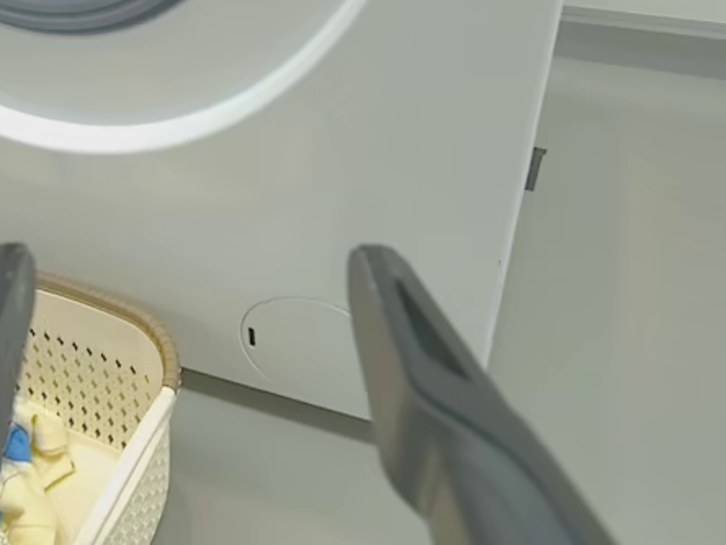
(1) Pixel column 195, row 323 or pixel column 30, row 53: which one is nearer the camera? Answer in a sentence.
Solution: Of pixel column 195, row 323 and pixel column 30, row 53, the camera is closer to pixel column 30, row 53.
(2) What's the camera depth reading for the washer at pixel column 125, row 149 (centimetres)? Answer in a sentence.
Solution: The depth of the washer at pixel column 125, row 149 is 48.6 centimeters.
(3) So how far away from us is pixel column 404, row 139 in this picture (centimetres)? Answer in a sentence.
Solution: The scene depth at pixel column 404, row 139 is 44.5 centimeters.
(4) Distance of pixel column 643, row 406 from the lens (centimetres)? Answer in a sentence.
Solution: From the viewpoint of this photo, pixel column 643, row 406 is 68.3 centimeters away.
